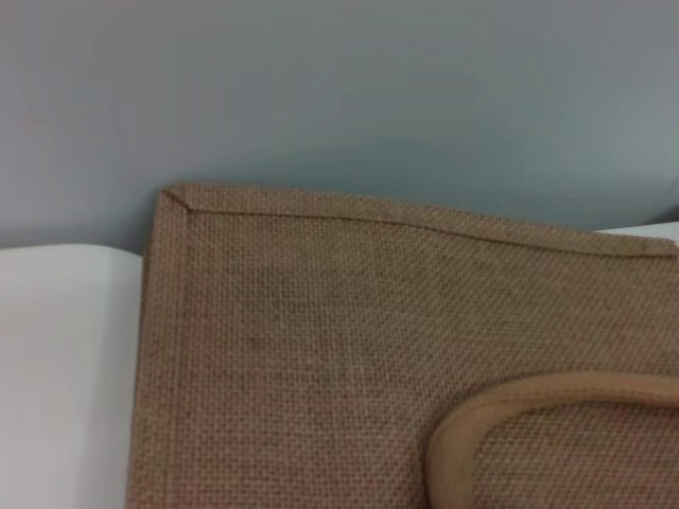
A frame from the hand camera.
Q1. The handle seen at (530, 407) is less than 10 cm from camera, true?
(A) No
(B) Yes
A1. (A)

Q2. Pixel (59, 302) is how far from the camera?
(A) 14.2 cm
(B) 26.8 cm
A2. (B)

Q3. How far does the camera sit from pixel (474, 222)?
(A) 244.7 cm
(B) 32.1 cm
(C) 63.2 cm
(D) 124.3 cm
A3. (B)

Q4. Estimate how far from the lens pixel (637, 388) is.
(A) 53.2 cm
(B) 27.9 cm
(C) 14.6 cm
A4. (B)

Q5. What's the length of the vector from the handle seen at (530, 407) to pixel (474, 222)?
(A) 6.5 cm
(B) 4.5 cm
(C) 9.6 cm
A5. (C)

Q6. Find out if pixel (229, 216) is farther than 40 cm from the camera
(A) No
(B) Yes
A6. (A)

